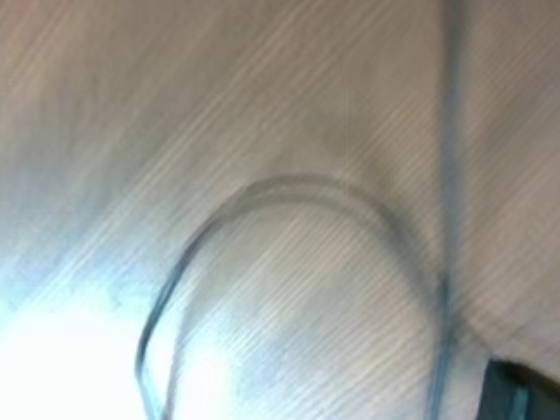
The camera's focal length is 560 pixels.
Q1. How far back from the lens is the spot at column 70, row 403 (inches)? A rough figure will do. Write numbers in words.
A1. ten inches

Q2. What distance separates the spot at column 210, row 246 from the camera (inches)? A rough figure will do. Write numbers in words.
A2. nine inches

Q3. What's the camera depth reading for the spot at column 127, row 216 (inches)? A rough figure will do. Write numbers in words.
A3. ten inches

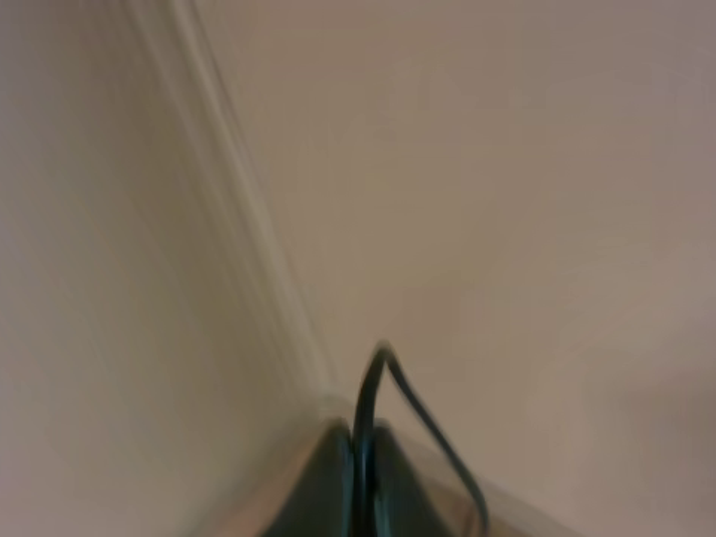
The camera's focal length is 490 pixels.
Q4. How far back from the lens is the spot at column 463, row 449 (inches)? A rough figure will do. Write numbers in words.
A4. seventeen inches

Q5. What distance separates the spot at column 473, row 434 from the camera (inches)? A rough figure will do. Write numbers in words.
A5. sixteen inches

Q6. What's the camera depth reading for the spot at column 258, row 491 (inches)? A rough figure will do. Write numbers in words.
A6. twenty-three inches

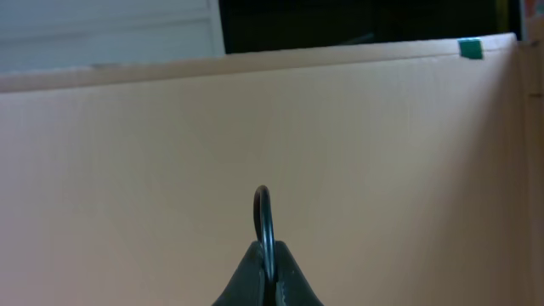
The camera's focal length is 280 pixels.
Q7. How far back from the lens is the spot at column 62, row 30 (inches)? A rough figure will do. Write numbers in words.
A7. seventy-five inches

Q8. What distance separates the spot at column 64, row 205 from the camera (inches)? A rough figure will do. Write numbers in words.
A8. nineteen inches

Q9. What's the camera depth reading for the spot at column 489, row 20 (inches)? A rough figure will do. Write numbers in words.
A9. eighty-six inches

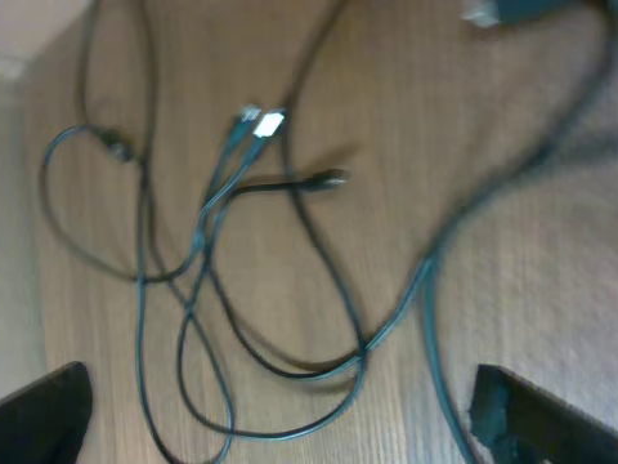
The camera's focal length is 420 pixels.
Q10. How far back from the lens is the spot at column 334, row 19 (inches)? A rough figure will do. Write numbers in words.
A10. seven inches

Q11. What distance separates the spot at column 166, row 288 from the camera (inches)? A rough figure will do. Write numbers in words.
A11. eleven inches

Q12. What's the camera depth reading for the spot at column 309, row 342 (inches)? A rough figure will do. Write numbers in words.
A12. eight inches

